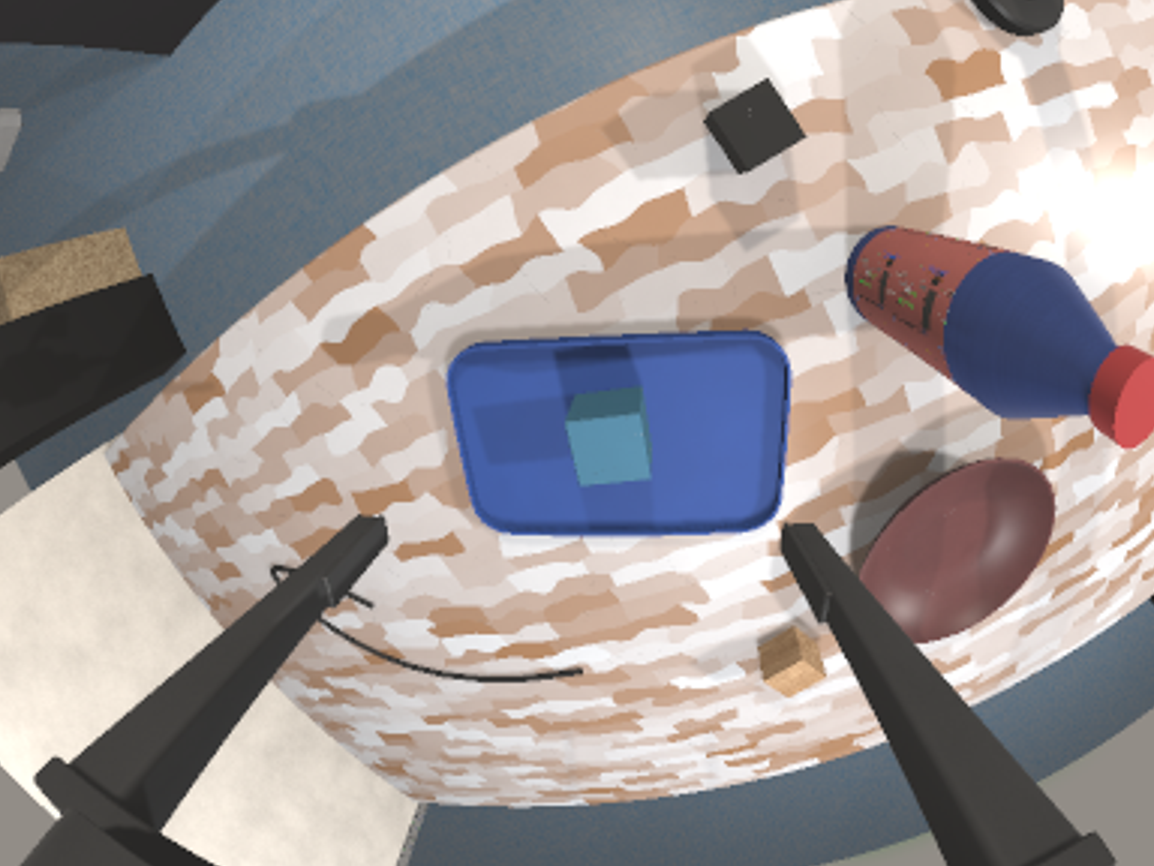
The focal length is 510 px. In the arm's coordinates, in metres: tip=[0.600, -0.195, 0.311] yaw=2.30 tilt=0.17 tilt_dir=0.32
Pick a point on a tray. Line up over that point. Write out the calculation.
Tray: pixel (692, 428)
Spot straight below the gripper: (631, 313)
Offset right in the picture ≈ 0.043 m
Offset up in the picture ≈ -0.077 m
Picture right, in the arm's axes = (cos(yaw), sin(yaw)) = (cos(2.30), sin(2.30)) = (-0.666, 0.746)
Picture up, in the arm's axes = (-sin(yaw), cos(yaw)) = (-0.746, -0.666)
Move = offset right * picture right + offset up * picture up = 0.043 * (-0.666, 0.746) + (-0.077) * (-0.746, -0.666) = (0.029, 0.083) m
New position = tip + move = (0.600, -0.195) + (0.029, 0.083) = (0.629, -0.112) m
Length of the move = sqrt(0.029^2 + 0.083^2) = 0.088 m
Lined up before the move (within 0.02 m)? 0.088 >= 0.02, so no
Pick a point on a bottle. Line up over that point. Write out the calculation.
Bottle: pixel (1005, 332)
Spot straight below the gripper: (631, 313)
Offset right in the picture ≈ 0.142 m
Offset up in the picture ≈ 0.037 m, after correcting for the viewing angle (in raw pixels, the point is below the landing spot)
Picture right, in the arm's axes = (cos(yaw), sin(yaw)) = (cos(2.30), sin(2.30)) = (-0.666, 0.746)
Picture up, in the arm's axes = (-sin(yaw), cos(yaw)) = (-0.746, -0.666)
Move = offset right * picture right + offset up * picture up = 0.142 * (-0.666, 0.746) + 0.037 * (-0.746, -0.666) = (-0.122, 0.081) m
New position = tip + move = (0.600, -0.195) + (-0.122, 0.081) = (0.478, -0.114) m
Length of the move = sqrt((-0.122)^2 + 0.081^2) = 0.146 m
Lined up before the move (within 0.02 m)? 0.146 >= 0.02, so no
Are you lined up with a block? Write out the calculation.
Block: pixel (611, 437)
Spot straight below the gripper: (631, 313)
Offset right in the picture ≈ -0.008 m
Offset up in the picture ≈ -0.063 m
Picture right, in the arm's axes = (cos(yaw), sin(yaw)) = (cos(2.30), sin(2.30)) = (-0.666, 0.746)
Picture up, in the arm's axes = (-sin(yaw), cos(yaw)) = (-0.746, -0.666)
Move = offset right * picture right + offset up * picture up = -0.008 * (-0.666, 0.746) + (-0.063) * (-0.746, -0.666) = (0.052, 0.036) m
New position = tip + move = (0.600, -0.195) + (0.052, 0.036) = (0.652, -0.159) m
Length of the move = sqrt(0.052^2 + 0.036^2) = 0.063 m
Lined up (within 0.02 m)? 0.063 >= 0.02, so no
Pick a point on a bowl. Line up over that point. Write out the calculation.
Bowl: pixel (960, 545)
Spot straight below the gripper: (631, 313)
Offset right in the picture ≈ 0.288 m
Offset up in the picture ≈ -0.186 m
Picture right, in the arm's axes = (cos(yaw), sin(yaw)) = (cos(2.30), sin(2.30)) = (-0.666, 0.746)
Picture up, in the arm's axes = (-sin(yaw), cos(yaw)) = (-0.746, -0.666)
Move = offset right * picture right + offset up * picture up = 0.288 * (-0.666, 0.746) + (-0.186) * (-0.746, -0.666) = (-0.053, 0.339) m
New position = tip + move = (0.600, -0.195) + (-0.053, 0.339) = (0.547, 0.144) m
Length of the move = sqrt((-0.053)^2 + 0.339^2) = 0.343 m
Lined up before the move (within 0.02 m)? 0.343 >= 0.02, so no
